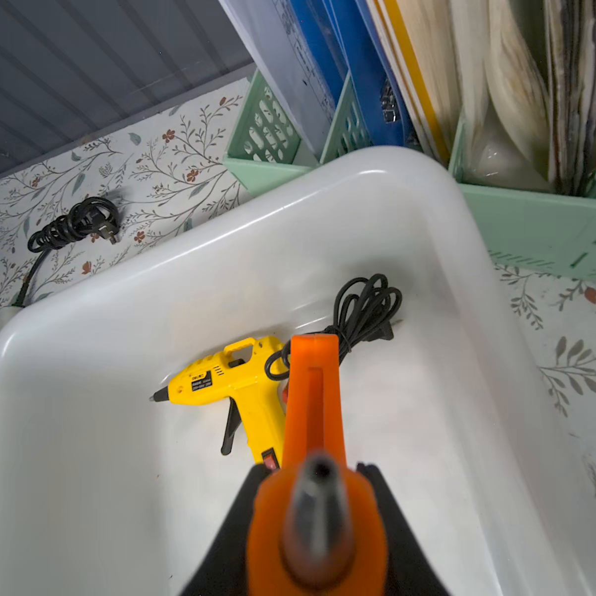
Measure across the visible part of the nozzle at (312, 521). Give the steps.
Physical span: about 1.2 cm
Edges: (284, 526), (350, 516)
Span in the image = sqrt((350 - 284)^2 + (526 - 516)^2) = 67 px
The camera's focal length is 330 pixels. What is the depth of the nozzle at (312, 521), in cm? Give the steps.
Depth = focal length * physical span / span in the image = 330 * 1.2 / 67 = 5.9 cm
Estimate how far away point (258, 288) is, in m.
0.233
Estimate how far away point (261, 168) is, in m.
0.240
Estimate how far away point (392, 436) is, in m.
0.239
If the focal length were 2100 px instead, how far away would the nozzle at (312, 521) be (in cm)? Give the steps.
Depth = focal length * physical span / span in the image = 2100 * 1.2 / 67 = 37.6 cm
